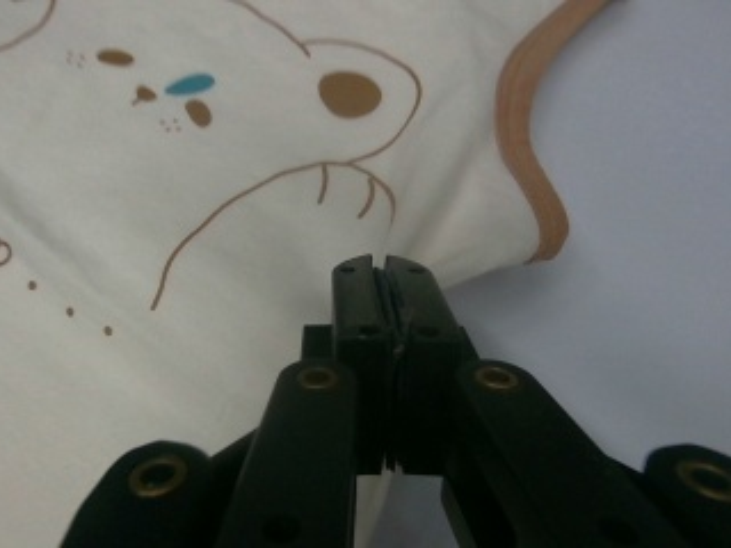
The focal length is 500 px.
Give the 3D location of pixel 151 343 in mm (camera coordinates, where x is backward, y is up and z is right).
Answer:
(-108, -16, -48)

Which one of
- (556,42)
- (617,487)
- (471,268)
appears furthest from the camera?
(556,42)

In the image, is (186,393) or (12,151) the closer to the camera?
(186,393)

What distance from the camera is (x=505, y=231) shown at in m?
0.133

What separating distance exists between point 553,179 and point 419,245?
0.053m

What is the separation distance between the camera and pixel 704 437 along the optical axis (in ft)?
0.418

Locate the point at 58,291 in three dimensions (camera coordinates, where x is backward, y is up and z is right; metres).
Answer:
(-0.115, -0.004, -0.074)

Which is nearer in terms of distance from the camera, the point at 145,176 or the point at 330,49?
the point at 145,176

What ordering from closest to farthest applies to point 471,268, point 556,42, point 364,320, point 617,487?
point 617,487 → point 364,320 → point 471,268 → point 556,42

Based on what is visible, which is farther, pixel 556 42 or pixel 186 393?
pixel 556 42

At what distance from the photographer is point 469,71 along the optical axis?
0.572 ft

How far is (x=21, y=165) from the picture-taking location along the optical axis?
0.144m

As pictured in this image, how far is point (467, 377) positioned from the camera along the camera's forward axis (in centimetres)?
7.3

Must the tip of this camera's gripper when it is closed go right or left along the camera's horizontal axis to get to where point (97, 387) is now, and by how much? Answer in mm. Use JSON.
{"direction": "left", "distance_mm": 58}

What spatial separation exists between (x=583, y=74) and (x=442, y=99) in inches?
2.10

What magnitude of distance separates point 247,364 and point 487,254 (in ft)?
0.215

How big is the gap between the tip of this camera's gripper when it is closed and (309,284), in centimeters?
1.9

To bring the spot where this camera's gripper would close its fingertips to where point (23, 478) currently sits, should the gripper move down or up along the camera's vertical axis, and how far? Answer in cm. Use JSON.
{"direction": "down", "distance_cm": 3.7}

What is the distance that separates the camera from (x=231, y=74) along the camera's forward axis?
166 millimetres

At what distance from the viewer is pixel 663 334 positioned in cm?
13.8

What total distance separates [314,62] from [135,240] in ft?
0.285

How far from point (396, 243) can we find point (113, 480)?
94 mm

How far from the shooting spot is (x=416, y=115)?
0.164 m

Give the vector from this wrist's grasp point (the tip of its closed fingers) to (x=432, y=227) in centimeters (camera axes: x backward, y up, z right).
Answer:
(-2.5, 1.9, 1.8)

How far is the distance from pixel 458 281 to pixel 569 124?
8.0cm

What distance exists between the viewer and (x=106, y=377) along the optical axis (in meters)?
0.103

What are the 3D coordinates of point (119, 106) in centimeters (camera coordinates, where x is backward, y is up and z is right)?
(-15.7, 5.5, -8.1)
